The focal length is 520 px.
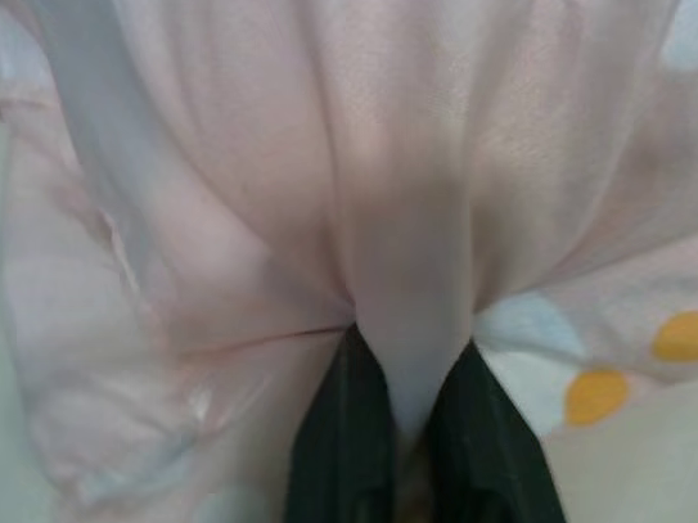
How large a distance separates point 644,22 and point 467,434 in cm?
5.8

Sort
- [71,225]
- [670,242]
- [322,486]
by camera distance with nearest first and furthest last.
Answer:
1. [322,486]
2. [670,242]
3. [71,225]

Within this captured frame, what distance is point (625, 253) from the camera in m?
0.089

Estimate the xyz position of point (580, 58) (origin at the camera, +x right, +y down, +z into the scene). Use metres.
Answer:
(0.031, -0.027, 0.070)

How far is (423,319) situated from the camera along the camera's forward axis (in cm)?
7.1

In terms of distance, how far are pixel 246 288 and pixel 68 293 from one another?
0.050m

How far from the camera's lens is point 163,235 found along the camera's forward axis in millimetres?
100

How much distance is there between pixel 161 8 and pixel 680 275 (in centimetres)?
9.6

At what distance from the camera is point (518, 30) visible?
6.8 cm

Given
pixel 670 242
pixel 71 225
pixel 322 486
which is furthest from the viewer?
pixel 71 225

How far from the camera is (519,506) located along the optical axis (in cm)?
6.2

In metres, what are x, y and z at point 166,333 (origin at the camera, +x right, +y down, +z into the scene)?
(-0.039, 0.015, 0.111)

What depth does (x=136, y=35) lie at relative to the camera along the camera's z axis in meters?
0.080

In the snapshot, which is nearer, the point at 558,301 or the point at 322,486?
the point at 322,486

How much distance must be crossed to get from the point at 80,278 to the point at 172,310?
2.9cm

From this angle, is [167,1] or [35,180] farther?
[35,180]

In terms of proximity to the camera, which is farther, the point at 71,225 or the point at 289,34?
the point at 71,225

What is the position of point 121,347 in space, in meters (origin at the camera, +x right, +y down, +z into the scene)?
(-0.049, 0.019, 0.112)

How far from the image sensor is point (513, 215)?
76 mm

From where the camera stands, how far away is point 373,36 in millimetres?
67

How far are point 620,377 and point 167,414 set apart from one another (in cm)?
9.0

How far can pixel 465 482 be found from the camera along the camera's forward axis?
0.065 metres

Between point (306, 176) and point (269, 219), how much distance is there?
0.038 ft
